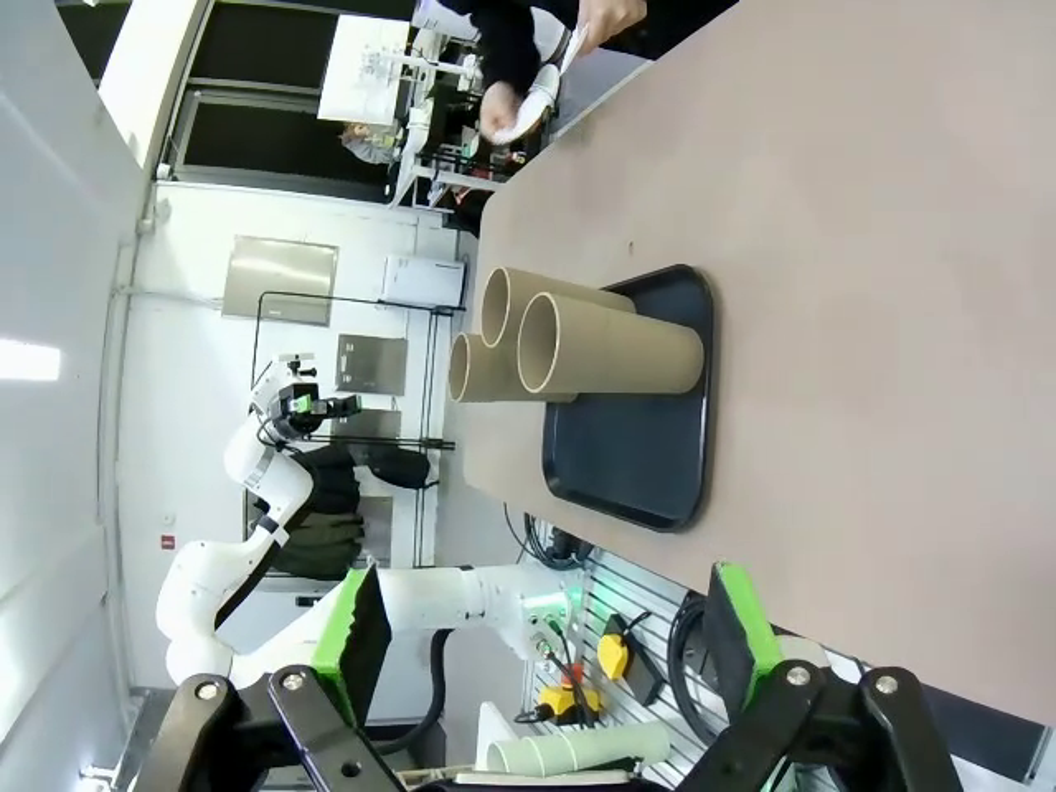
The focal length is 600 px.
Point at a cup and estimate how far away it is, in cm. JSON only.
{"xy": [578, 347], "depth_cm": 47.9}
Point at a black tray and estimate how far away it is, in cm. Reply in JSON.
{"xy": [624, 457], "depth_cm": 66.1}
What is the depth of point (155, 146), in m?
3.301
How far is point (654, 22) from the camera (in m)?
0.735
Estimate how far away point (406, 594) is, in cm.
92.3
